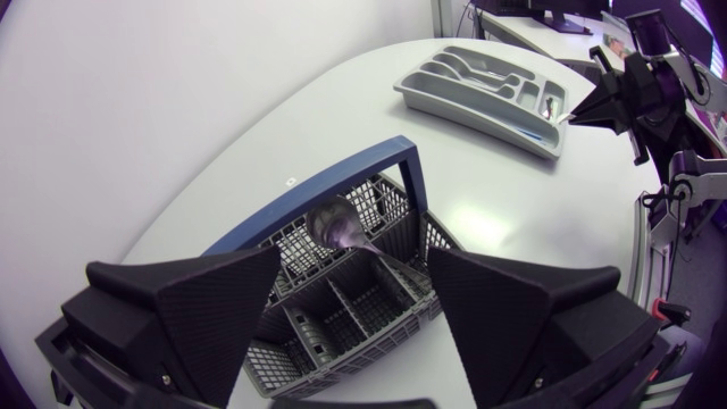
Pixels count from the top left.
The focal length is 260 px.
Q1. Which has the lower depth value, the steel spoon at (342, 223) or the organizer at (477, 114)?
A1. The steel spoon

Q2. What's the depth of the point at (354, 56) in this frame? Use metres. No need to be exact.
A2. 0.85 m

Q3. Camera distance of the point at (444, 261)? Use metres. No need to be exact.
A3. 0.09 m

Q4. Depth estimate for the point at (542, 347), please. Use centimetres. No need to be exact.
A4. 4 cm

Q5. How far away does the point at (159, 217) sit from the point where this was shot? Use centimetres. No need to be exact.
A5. 51 cm

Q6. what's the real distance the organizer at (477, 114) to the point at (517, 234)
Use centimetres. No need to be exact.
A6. 22 cm

